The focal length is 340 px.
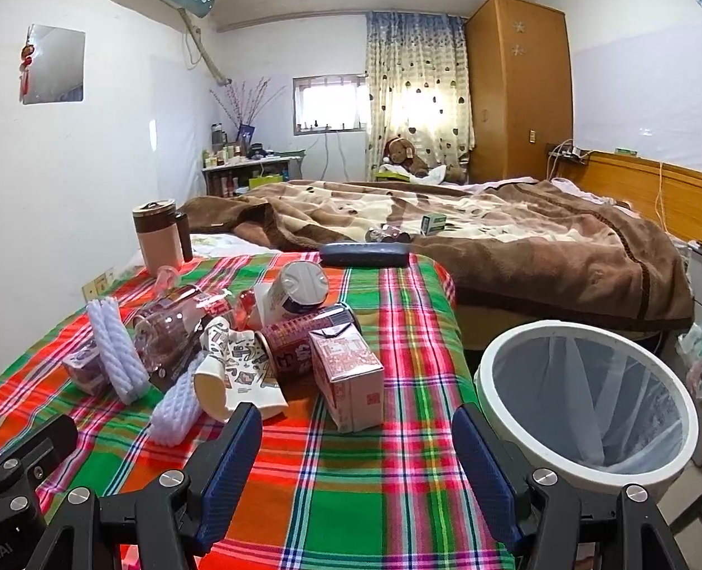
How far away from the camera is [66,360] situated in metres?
0.256

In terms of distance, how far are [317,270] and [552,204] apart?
4.970 feet

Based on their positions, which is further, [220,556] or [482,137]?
[482,137]

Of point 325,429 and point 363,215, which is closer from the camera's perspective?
point 325,429

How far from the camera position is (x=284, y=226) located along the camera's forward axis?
104.1cm

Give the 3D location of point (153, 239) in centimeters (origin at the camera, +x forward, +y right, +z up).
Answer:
(54.4, -35.3, 9.1)

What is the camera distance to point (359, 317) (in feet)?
1.272

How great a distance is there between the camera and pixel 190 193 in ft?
7.336

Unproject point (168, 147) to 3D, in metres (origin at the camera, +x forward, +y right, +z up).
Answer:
(1.915, -1.187, 0.936)

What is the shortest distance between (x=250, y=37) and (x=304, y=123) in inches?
39.84

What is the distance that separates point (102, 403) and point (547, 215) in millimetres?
1582

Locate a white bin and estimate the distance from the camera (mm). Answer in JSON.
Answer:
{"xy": [585, 399], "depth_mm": 341}

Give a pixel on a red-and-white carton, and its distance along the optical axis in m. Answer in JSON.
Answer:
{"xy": [348, 380], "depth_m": 0.211}

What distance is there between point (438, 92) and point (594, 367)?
9.133ft

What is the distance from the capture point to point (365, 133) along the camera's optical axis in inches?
106.41

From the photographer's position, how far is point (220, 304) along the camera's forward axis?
32.4 cm

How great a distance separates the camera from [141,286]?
0.538 metres

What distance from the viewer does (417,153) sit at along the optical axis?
2676mm

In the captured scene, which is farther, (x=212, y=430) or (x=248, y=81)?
(x=248, y=81)

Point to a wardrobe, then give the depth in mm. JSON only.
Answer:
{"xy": [521, 87], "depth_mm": 1786}
